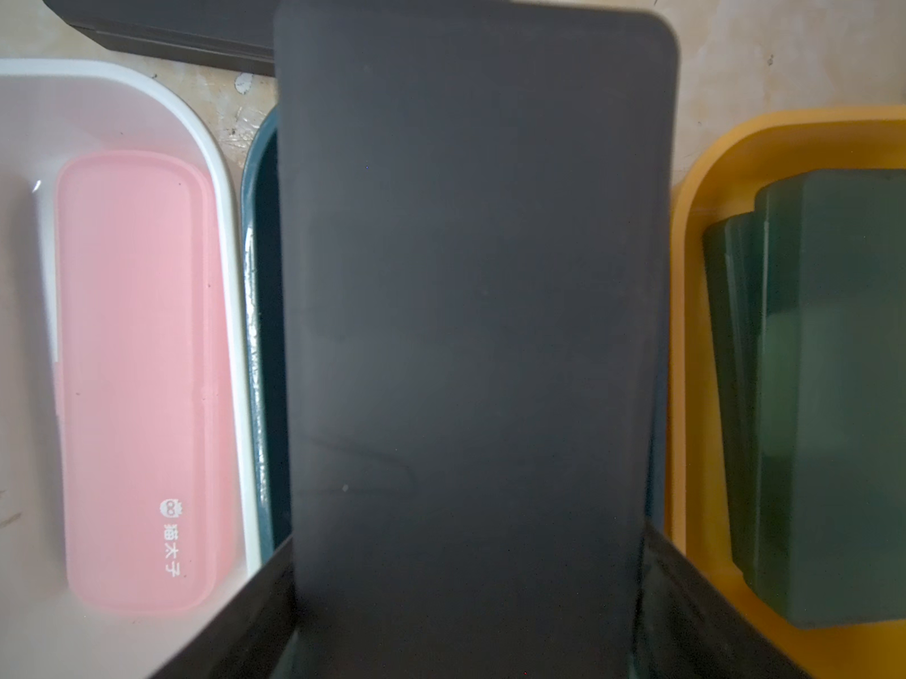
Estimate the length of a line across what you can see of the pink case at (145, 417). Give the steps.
True size ≈ 21.4 cm
Opposite edges: (129, 151), (157, 612)
Apparent size = √((157 - 129)² + (612 - 151)²) = 462 px
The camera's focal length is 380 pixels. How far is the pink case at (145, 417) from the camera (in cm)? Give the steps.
Depth = focal length × true size / apparent size = 380 × 21.4 / 462 = 17.6 cm
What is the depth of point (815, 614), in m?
0.18
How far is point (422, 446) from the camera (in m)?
0.07
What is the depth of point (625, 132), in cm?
6.8
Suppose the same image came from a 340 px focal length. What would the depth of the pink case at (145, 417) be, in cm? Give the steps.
Depth = focal length × true size / apparent size = 340 × 21.4 / 462 = 15.7 cm
